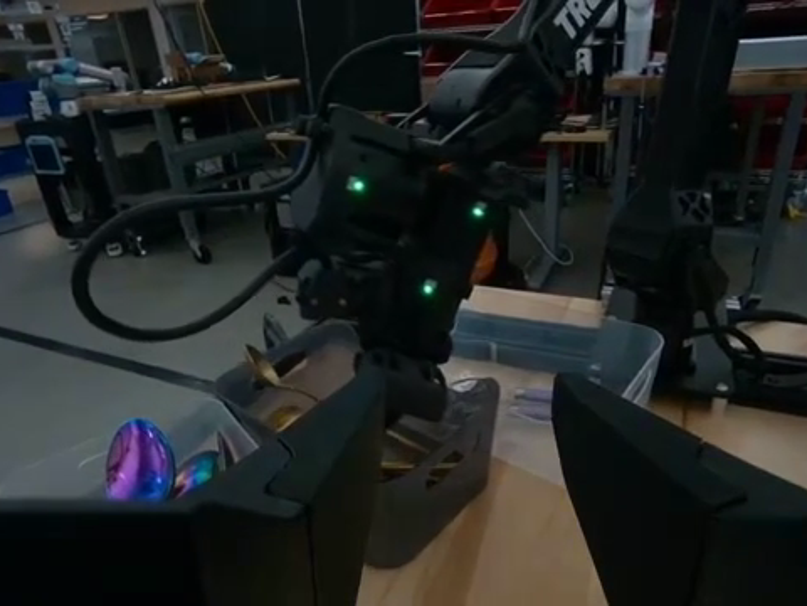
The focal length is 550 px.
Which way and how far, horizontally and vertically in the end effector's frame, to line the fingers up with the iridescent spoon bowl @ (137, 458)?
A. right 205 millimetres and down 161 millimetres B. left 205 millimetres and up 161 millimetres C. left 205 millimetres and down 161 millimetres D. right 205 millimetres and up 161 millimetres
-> C
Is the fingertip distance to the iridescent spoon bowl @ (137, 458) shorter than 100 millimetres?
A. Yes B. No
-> B
